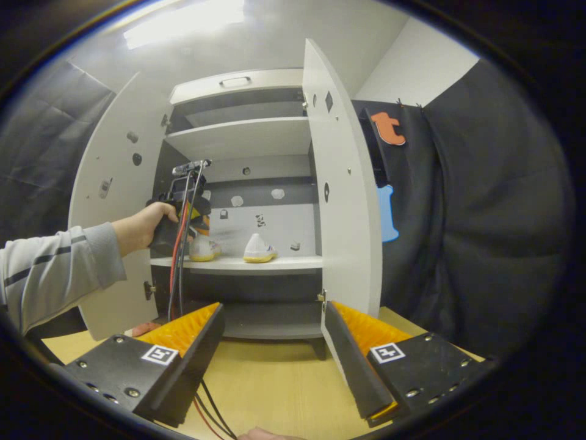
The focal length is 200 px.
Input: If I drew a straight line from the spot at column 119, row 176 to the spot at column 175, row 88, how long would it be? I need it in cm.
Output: 52 cm.
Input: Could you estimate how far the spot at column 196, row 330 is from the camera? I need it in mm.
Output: 93 mm.
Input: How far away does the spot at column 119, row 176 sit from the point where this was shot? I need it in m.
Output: 0.31 m.
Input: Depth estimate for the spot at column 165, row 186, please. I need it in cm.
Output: 54 cm.
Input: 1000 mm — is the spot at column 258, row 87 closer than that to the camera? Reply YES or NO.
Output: YES.
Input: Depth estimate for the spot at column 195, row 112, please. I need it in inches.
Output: 23 in.
